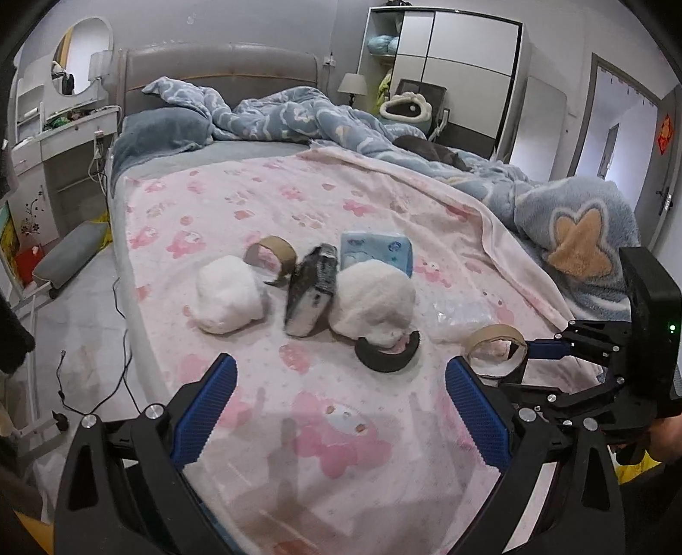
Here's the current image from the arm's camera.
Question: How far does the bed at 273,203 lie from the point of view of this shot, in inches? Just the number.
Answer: 15.7

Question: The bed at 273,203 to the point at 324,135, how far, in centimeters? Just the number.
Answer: 48.9

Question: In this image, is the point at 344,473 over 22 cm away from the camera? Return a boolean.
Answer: False

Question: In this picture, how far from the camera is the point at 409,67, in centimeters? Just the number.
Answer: 173.6

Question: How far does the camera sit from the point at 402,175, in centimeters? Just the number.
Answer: 43.1

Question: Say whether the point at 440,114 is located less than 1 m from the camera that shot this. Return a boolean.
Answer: False

